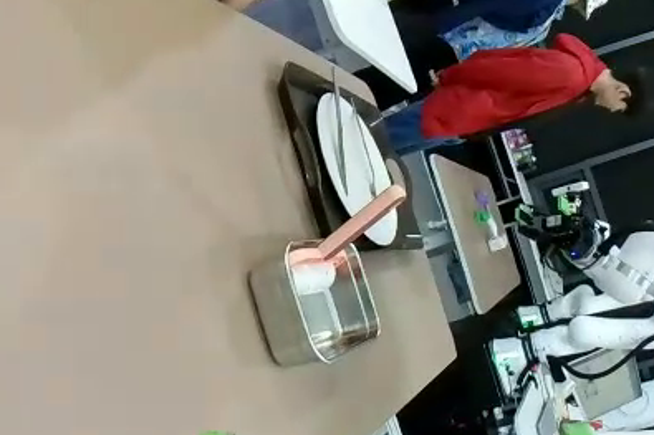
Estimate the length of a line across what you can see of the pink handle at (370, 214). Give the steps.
Physical span ≈ 11.1 cm
Edge pixels: (322, 254), (403, 188)
Span in pixels = √((403 − 322)² + (254 − 188)²) = 104 px
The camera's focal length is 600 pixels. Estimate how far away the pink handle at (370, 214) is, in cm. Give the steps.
Distance = focal length × physical span ÷ span in pixels = 600 × 11.1 ÷ 104 = 64.0 cm
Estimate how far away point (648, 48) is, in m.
3.926
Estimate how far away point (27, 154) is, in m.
0.369
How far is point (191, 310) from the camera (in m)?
0.501
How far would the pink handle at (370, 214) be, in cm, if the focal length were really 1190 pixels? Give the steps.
Distance = focal length × physical span ÷ span in pixels = 1190 × 11.1 ÷ 104 = 127.0 cm
